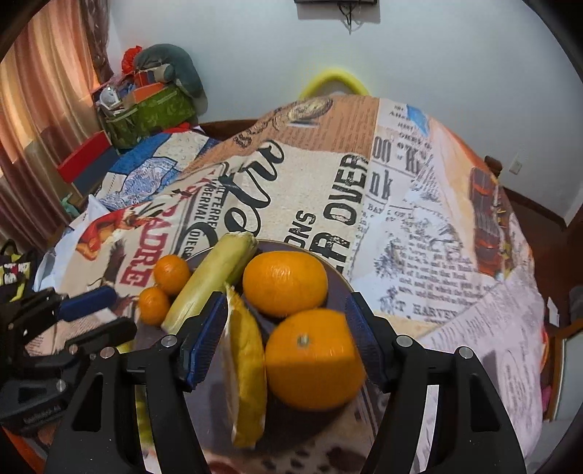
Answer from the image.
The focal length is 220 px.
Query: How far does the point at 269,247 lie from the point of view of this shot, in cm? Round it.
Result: 22cm
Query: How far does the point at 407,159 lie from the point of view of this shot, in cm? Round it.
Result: 31cm
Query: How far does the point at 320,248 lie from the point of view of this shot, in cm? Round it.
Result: 24cm
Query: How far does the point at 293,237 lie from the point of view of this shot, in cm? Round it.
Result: 25cm
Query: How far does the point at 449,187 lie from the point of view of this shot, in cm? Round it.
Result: 28cm
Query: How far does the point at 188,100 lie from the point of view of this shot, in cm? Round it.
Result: 127cm
